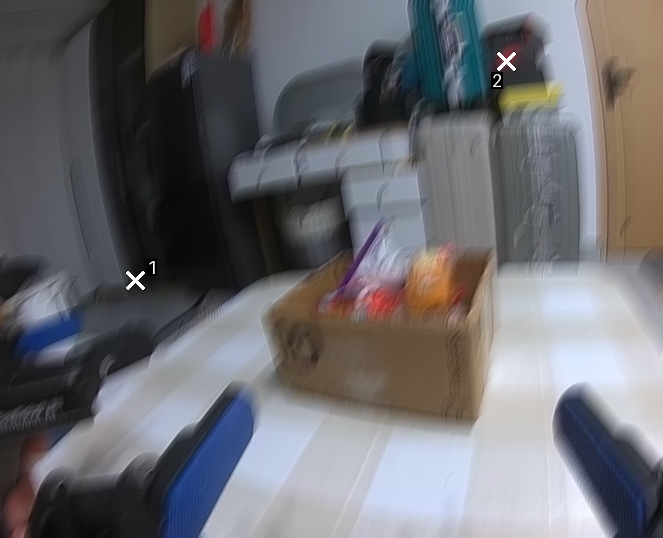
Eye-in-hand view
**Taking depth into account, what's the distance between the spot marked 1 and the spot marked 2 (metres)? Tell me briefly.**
Somewhere around 2.85 m.

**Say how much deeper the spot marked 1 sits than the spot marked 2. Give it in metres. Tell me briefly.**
1.37 m more distance.

